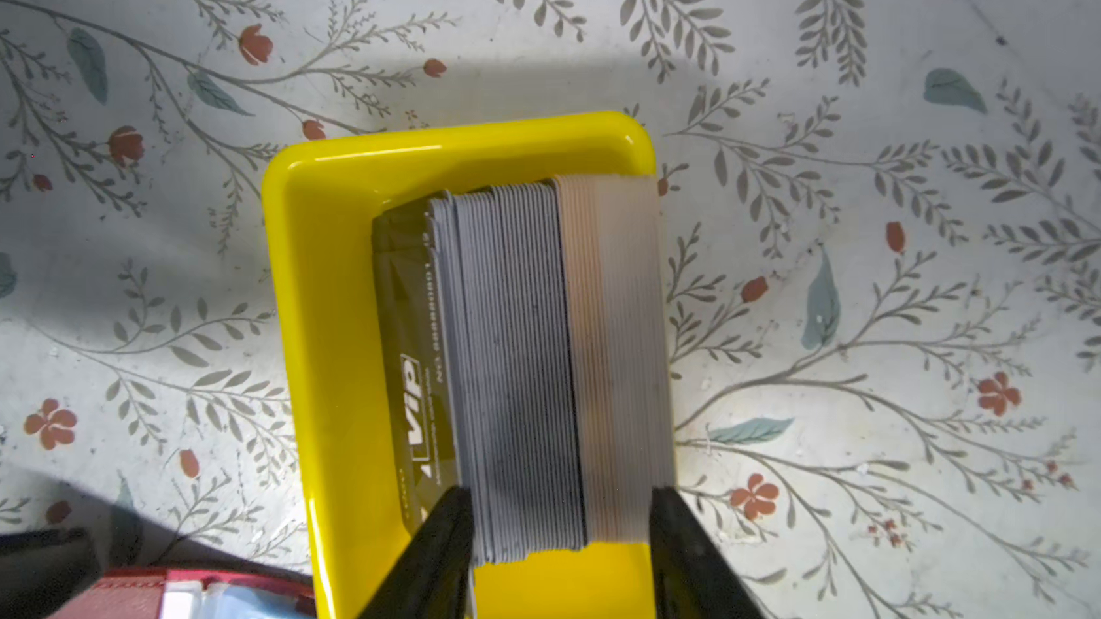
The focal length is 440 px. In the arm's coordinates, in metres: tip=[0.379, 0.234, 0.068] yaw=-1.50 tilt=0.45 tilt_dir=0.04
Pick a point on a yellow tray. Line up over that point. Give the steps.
Yellow tray: pixel (326, 176)
Where the gripper would land: (569, 497)
Gap right in the image: about -0.058 m
Gap up in the image: about 0.069 m
Image right, in the arm's axes = (cos(yaw), sin(yaw)) = (cos(-1.50), sin(-1.50)) = (0.071, -0.997)
Image up, in the arm's axes = (-sin(yaw), cos(yaw)) = (0.997, 0.071)
Move = gap right * image right + gap up * image up = -0.058 * (0.071, -0.997) + 0.069 * (0.997, 0.071) = (0.065, 0.063) m
Target = tip + move = (0.379, 0.234) + (0.065, 0.063) = (0.444, 0.297) m
Length of the move = sqrt(0.065^2 + 0.063^2) = 0.091 m
Lined up already (within 0.02 m)? 0.091 >= 0.02, so no
